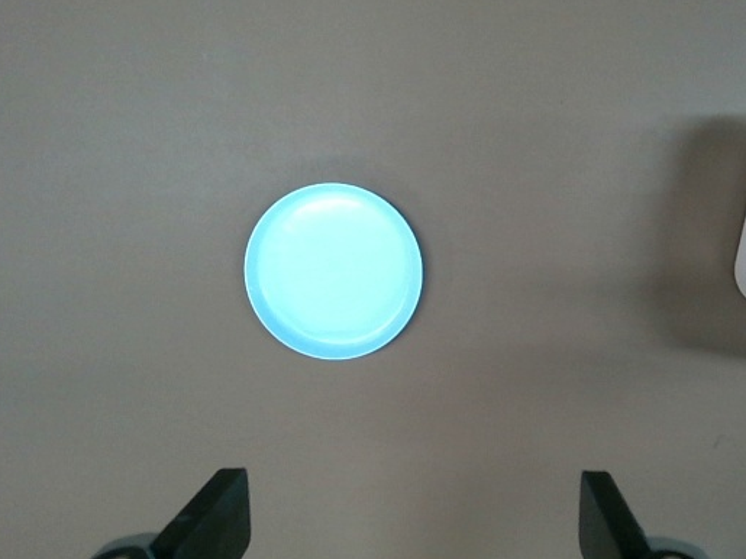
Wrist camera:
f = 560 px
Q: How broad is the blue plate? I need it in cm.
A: approximately 18.6 centimetres
